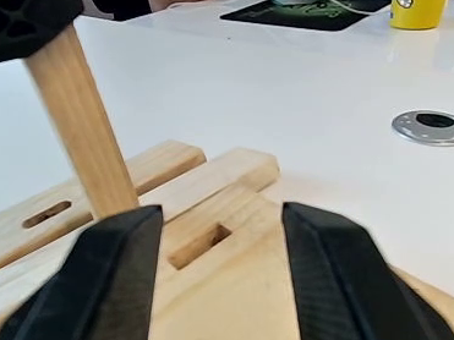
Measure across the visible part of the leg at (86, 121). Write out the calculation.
True size ≈ 2.3 cm
Opposite edges: (56, 133), (106, 114)
Size in the image = sqrt((106 - 56)^2 + (133 - 114)^2) = 53 px
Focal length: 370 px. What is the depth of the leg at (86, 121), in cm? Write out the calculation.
Depth = focal length * true size / size in the image = 370 * 2.3 / 53 = 16.1 cm
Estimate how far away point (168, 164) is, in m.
0.256
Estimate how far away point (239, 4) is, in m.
0.774
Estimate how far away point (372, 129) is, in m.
0.303
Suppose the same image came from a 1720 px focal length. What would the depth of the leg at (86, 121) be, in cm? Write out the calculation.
Depth = focal length * true size / size in the image = 1720 * 2.3 / 53 = 74.6 cm
